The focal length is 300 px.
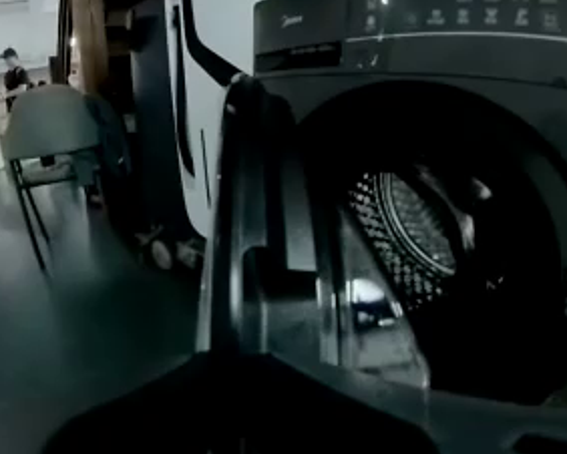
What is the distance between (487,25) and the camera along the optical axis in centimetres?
22.8

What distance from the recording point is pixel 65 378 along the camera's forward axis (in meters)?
0.711

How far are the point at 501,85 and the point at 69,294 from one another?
138.4 cm

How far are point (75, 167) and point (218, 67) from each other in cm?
77.9

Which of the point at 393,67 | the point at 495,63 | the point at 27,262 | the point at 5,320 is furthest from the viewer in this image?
the point at 27,262

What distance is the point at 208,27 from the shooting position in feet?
2.224

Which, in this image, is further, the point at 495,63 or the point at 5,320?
the point at 5,320

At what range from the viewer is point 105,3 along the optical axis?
1.255 m

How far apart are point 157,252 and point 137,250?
0.582ft

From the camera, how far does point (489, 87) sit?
24.9cm

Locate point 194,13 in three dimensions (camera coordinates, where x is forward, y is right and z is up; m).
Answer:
(0.678, -0.224, 0.577)

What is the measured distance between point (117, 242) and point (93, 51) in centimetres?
102.9

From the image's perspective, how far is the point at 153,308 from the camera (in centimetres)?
102.5

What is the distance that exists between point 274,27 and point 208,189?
20.98 inches

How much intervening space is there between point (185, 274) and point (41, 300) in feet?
2.013

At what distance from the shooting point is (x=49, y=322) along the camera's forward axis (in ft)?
2.898

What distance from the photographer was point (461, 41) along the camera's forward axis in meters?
0.250

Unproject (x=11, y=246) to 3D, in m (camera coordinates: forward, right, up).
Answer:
(1.293, -1.505, -0.133)

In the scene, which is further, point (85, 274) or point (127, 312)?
point (85, 274)

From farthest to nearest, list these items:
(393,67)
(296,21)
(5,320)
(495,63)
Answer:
(5,320), (296,21), (393,67), (495,63)

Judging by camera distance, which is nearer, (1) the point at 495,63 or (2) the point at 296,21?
(1) the point at 495,63

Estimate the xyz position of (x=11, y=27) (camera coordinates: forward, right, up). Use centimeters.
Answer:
(297.8, -413.0, 312.4)

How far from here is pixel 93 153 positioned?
43.04 inches
